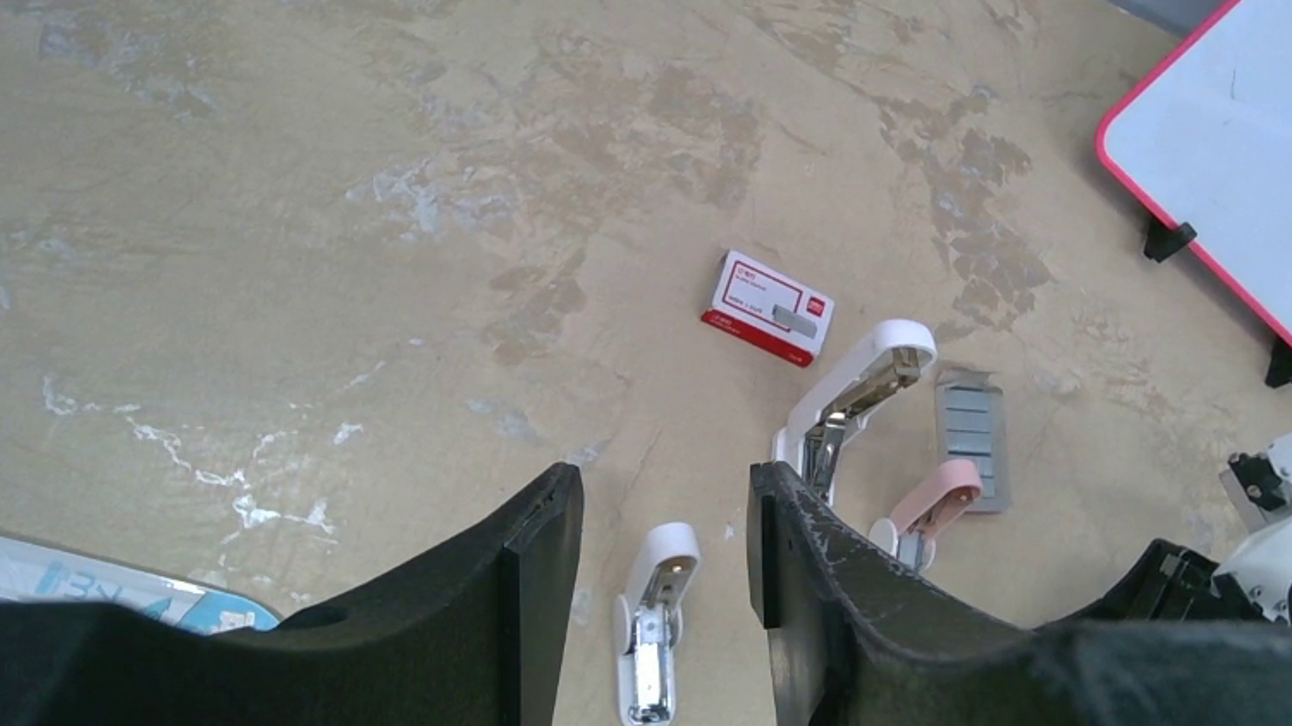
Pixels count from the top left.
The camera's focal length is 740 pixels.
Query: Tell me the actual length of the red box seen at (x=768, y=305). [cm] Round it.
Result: Somewhere around 7 cm.
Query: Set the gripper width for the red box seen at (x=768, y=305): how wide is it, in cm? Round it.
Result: Maybe 4 cm.
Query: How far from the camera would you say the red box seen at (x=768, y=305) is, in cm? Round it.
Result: It's 41 cm away.
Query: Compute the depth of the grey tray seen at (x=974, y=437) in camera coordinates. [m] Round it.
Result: Looks like 0.45 m.
